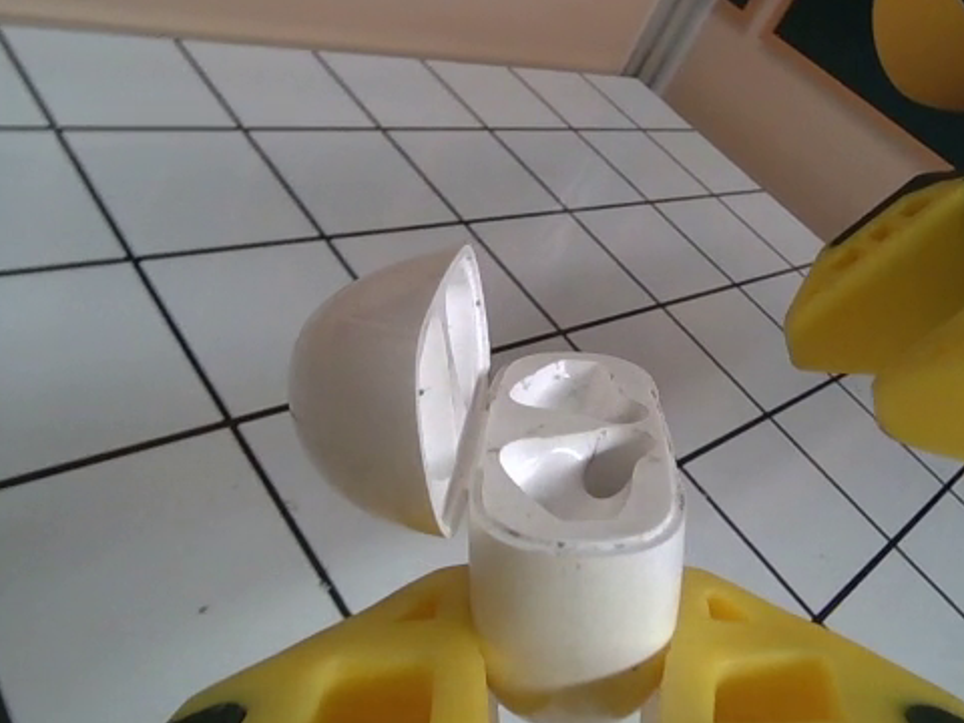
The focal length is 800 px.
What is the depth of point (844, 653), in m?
0.07
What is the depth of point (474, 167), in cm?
55.7
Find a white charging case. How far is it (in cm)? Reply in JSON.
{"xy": [573, 537], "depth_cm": 6.7}
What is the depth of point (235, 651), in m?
0.25
